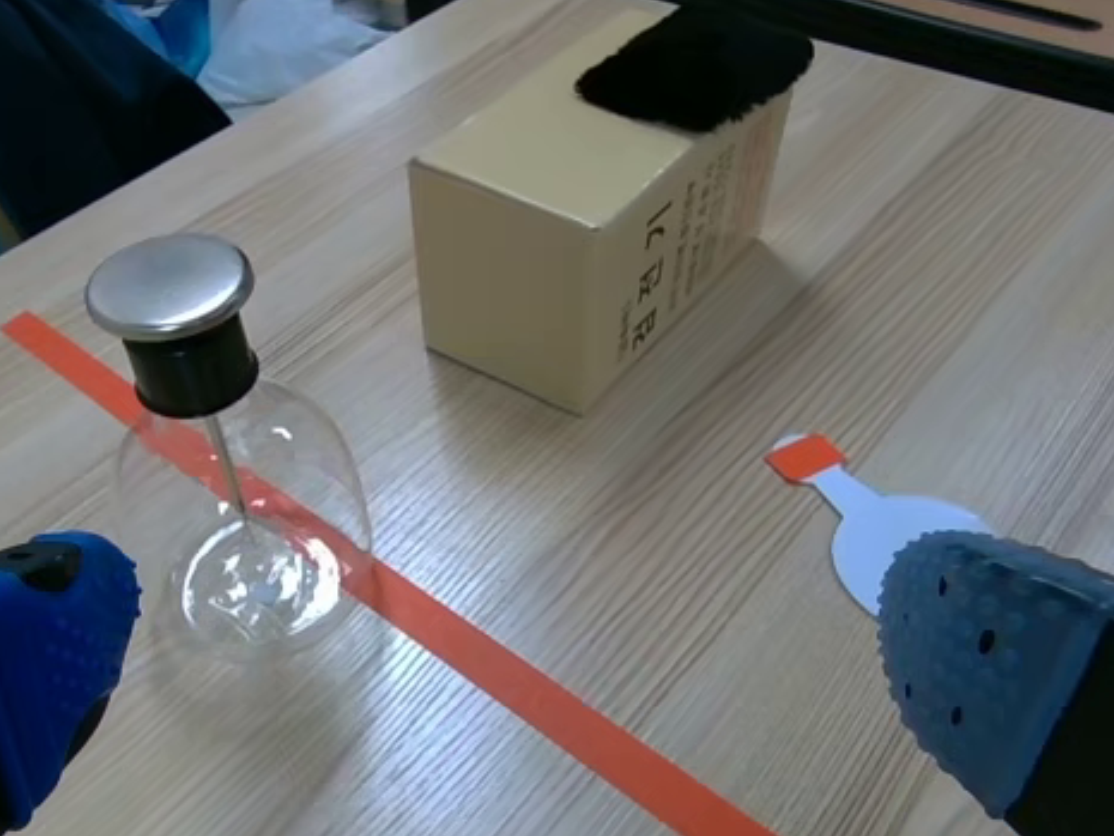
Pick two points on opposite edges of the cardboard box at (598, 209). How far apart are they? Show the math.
Real size ≈ 13.8 cm
Edge pixels: (495, 100), (689, 305)
Size in pixels = sqrt((689 - 495)^2 + (305 - 100)^2) = 282 px
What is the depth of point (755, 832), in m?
0.314
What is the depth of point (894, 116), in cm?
57.9
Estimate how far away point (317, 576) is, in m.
0.356
